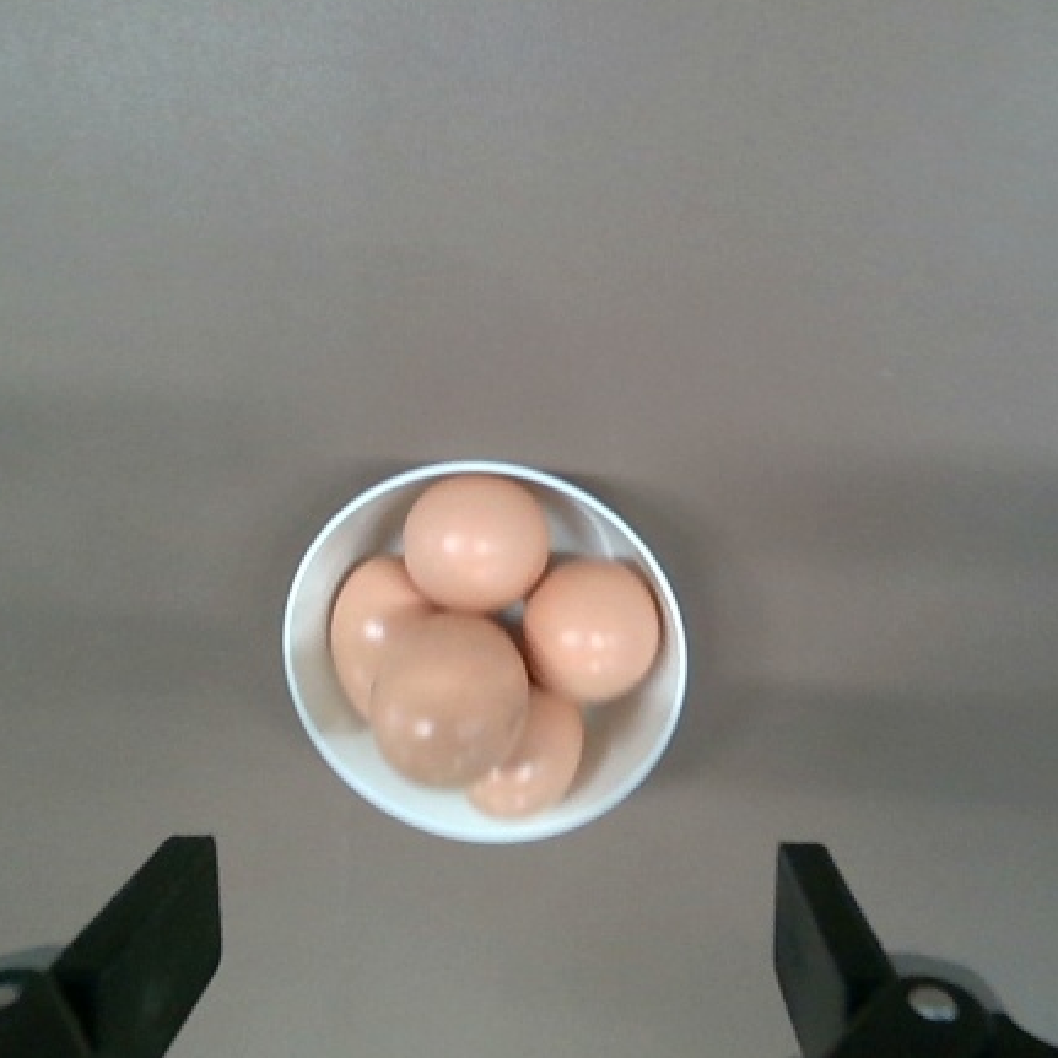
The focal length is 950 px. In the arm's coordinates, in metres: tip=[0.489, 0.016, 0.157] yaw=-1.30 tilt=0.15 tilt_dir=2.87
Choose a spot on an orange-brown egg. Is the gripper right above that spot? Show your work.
Orange-brown egg: pixel (592, 617)
Going straight down, the gripper lands at: (556, 630)
Offset right in the image ~ 0.010 m
Offset up in the image ~ 0.003 m
Image right, in the arm's axes = (cos(yaw), sin(yaw)) = (cos(-1.30), sin(-1.30)) = (0.267, -0.964)
Image up, in the arm's axes = (-sin(yaw), cos(yaw)) = (0.964, 0.267)
Move = offset right * image right + offset up * image up = 0.010 * (0.267, -0.964) + 0.003 * (0.964, 0.267) = (0.006, -0.009) m
New position = tip + move = (0.489, 0.016) + (0.006, -0.009) = (0.495, 0.007) m
Length of the move = sqrt(0.006**2 + (-0.009)**2) = 0.011 m
Lined up (within 0.02 m)? 0.011 < 0.02, so yes
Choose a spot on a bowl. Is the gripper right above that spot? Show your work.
Bowl: pixel (629, 732)
Going straight down, the gripper lands at: (556, 630)
Offset right in the image ~ 0.021 m
Offset up in the image ~ -0.038 m
Image right, in the arm's axes = (cos(yaw), sin(yaw)) = (cos(-1.30), sin(-1.30)) = (0.267, -0.964)
Image up, in the arm's axes = (-sin(yaw), cos(yaw)) = (0.964, 0.267)
Move = offset right * image right + offset up * image up = 0.021 * (0.267, -0.964) + (-0.038) * (0.964, 0.267) = (-0.031, -0.030) m
New position = tip + move = (0.489, 0.016) + (-0.031, -0.030) = (0.458, -0.014) m
Length of the move = sqrt((-0.031)**2 + (-0.030)**2) = 0.043 m
Lined up (within 0.02 m)? 0.043 >= 0.02, so no
